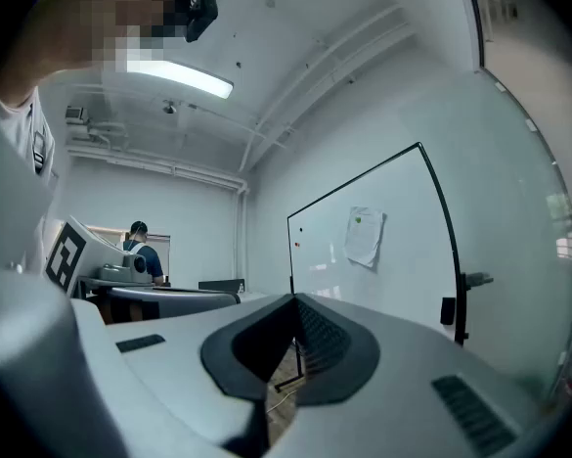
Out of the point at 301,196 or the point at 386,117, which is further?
the point at 301,196

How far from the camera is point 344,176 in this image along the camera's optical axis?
1.467 meters

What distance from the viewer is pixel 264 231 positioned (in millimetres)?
2620

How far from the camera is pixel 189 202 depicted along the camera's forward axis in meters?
2.356

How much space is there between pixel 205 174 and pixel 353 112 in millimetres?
2460

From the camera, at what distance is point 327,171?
1.670m

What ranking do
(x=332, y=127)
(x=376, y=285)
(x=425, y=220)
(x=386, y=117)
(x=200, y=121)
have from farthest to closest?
(x=200, y=121), (x=332, y=127), (x=386, y=117), (x=376, y=285), (x=425, y=220)

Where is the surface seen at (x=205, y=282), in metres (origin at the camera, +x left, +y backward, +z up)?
(1.281, -2.149, -0.855)

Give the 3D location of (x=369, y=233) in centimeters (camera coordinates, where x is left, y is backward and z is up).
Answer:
(-41.9, -68.4, -2.5)

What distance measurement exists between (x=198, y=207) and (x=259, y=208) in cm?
116.1

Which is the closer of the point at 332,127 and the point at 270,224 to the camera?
the point at 332,127

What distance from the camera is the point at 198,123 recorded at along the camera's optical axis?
6.953 ft

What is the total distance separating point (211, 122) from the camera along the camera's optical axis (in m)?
2.148

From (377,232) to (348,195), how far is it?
281 millimetres

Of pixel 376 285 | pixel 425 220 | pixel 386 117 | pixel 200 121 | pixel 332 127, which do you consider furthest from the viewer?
pixel 200 121

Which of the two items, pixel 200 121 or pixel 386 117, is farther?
pixel 200 121

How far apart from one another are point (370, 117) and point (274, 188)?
1.812m

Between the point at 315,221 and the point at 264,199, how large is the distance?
6.339 ft

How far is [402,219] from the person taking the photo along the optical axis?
539 mm

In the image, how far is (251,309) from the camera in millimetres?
82

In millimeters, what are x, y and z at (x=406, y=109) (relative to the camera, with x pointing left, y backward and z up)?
(-1106, -877, 1107)

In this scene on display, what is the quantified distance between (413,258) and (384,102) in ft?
5.494

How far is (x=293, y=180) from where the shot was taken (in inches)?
84.69
